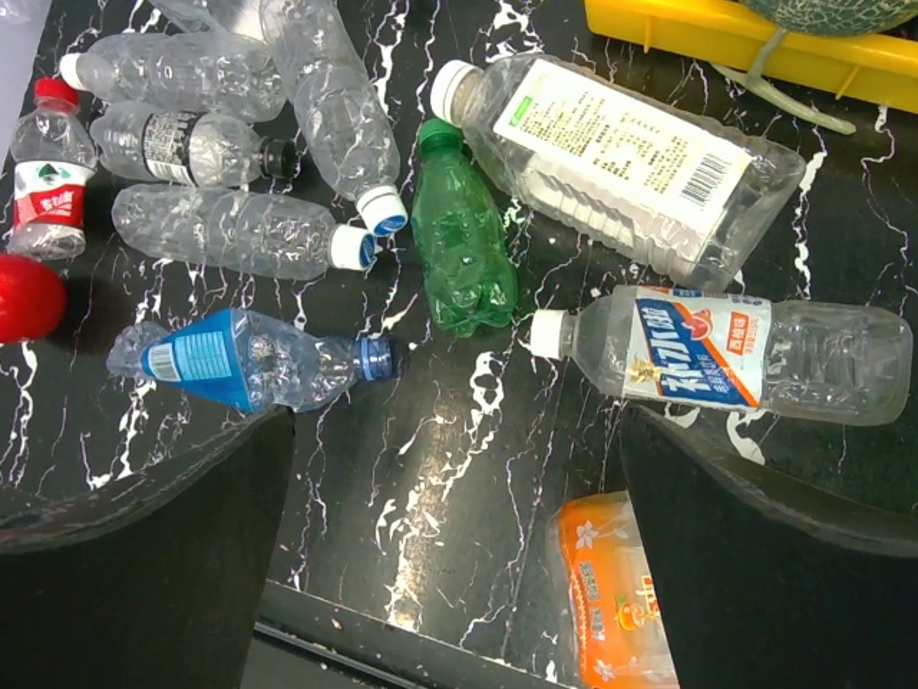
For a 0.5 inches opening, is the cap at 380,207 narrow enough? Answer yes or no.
No.
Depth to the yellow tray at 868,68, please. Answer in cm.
About 31.4 centimetres.
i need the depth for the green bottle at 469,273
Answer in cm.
About 34.5 centimetres.
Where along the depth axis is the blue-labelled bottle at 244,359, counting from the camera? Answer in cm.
About 39.7 centimetres.
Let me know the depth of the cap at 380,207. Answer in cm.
About 38.9 centimetres.
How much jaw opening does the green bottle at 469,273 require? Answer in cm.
About 5.8 centimetres.
